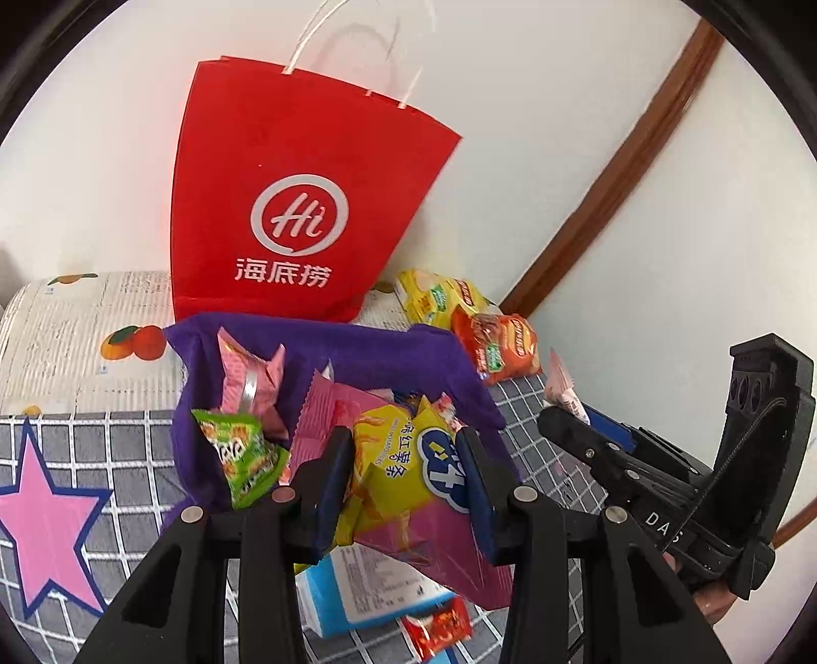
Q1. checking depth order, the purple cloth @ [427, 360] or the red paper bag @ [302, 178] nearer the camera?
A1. the red paper bag

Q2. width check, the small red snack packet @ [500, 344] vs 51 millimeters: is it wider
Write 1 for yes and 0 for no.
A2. 1

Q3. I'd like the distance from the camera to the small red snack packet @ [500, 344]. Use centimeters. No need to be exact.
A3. 46 centimeters

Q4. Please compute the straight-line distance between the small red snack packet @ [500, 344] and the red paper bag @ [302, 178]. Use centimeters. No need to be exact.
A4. 36 centimeters

